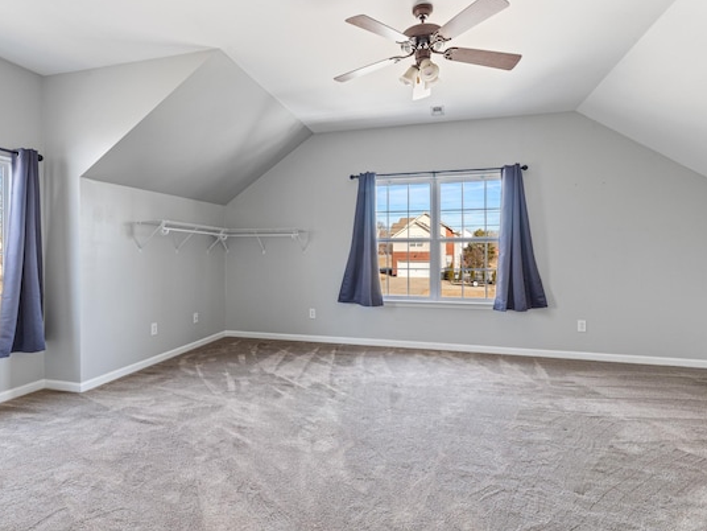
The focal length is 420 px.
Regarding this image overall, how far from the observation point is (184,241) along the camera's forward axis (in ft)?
15.7

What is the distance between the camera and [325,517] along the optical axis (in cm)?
191

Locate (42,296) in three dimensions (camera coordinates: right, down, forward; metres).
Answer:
(-2.63, 0.26, 3.40)

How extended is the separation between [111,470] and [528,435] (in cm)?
254

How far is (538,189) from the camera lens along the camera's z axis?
4.73 metres

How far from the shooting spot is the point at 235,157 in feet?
15.2

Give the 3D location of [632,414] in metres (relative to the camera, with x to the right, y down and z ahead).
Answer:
(2.04, 1.09, 3.18)

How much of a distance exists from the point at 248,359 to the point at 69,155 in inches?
101

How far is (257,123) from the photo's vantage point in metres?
4.30

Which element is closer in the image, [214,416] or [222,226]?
[214,416]

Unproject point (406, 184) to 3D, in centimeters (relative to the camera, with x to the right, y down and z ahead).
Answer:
(65, -100, 519)

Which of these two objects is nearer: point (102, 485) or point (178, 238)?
point (102, 485)

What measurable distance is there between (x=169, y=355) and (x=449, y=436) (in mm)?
3178

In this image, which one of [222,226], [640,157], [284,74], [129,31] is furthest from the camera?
[222,226]

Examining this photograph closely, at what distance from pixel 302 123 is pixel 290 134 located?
0.62 ft

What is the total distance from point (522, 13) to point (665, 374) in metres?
3.55

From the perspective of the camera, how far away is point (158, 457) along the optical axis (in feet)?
7.83

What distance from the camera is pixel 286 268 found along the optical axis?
215 inches

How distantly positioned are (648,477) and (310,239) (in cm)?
400

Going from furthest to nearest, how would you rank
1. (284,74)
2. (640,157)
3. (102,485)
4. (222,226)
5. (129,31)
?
(222,226) → (640,157) → (284,74) → (129,31) → (102,485)

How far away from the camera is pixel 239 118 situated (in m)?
4.04

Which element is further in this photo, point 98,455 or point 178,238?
point 178,238

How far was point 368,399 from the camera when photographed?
3397 millimetres
